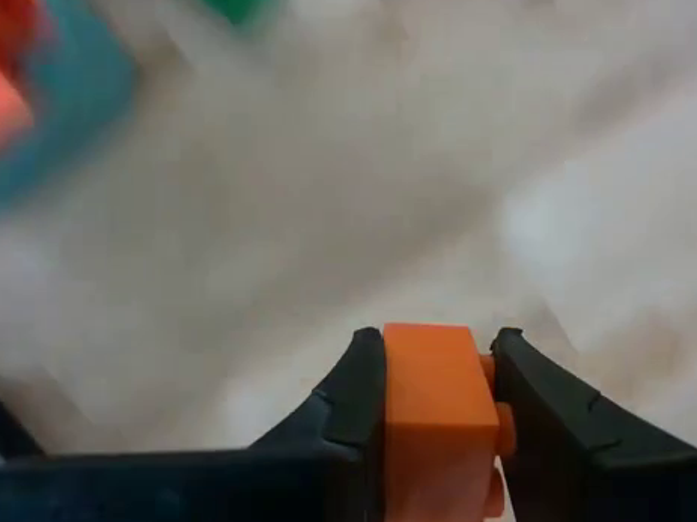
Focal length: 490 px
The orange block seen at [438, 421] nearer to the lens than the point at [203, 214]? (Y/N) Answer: Y.
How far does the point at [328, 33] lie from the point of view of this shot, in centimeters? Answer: 24.5 centimeters.
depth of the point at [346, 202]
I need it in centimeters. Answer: 25.6 centimeters.
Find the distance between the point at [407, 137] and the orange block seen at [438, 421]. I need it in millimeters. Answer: 193 millimeters.
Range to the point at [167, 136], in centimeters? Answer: 26.0 centimeters.
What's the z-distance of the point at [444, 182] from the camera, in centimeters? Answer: 24.9 centimeters.
